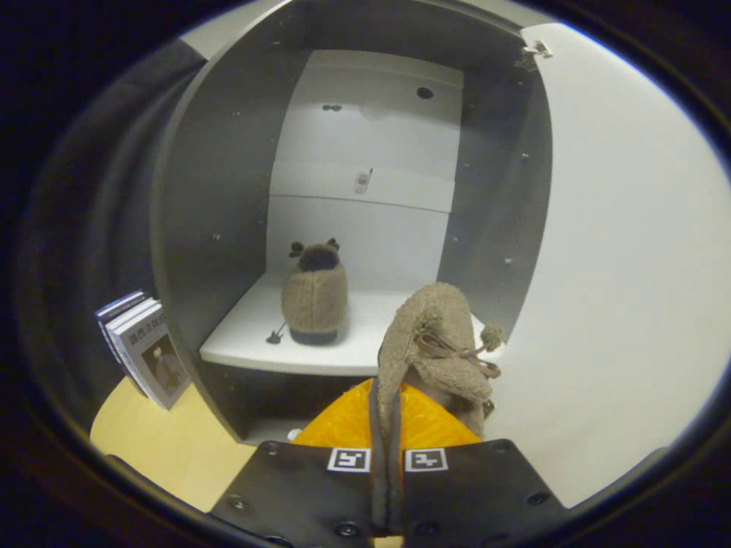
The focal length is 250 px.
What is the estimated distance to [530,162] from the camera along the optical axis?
0.226 m

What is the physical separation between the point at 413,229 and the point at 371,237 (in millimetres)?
83

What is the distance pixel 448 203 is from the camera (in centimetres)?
45.6

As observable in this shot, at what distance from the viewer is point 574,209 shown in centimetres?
15.8

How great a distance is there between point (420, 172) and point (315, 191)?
0.202 meters

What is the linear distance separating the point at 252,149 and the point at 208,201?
5.47 inches

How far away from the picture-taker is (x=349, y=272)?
488 mm

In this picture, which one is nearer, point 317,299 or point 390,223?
point 317,299

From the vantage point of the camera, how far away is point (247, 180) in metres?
0.300

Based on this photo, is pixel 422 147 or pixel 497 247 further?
pixel 422 147

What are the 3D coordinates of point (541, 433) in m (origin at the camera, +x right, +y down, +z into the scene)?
(0.168, 0.179, 0.147)

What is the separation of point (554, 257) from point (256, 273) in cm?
41.9

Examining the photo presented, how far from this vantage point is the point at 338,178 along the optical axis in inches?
16.83

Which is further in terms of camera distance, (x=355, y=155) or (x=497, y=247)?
(x=355, y=155)

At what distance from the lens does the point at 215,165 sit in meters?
0.199

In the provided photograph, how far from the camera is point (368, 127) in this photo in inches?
15.79

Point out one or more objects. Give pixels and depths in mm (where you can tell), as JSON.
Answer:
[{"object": "white shelf", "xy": [246, 343], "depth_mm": 221}, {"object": "white cabinet door", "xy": [620, 266]}, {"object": "pale yellow floor", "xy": [154, 442]}]

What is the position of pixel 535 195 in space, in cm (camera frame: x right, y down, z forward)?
(19.0, -10.7, 22.3)
